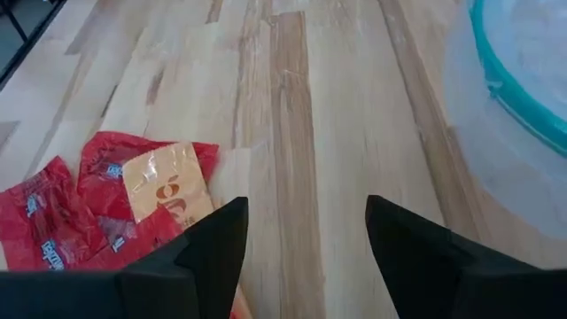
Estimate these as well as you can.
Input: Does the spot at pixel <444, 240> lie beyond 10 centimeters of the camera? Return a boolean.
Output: False
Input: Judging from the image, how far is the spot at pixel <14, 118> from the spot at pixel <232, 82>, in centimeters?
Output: 21.3 centimeters.
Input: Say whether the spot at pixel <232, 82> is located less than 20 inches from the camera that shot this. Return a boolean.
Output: True
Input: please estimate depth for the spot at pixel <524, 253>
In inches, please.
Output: 5.6 inches.
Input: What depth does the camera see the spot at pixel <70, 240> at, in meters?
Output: 0.175 meters.
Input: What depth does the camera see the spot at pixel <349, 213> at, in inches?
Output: 6.6 inches.
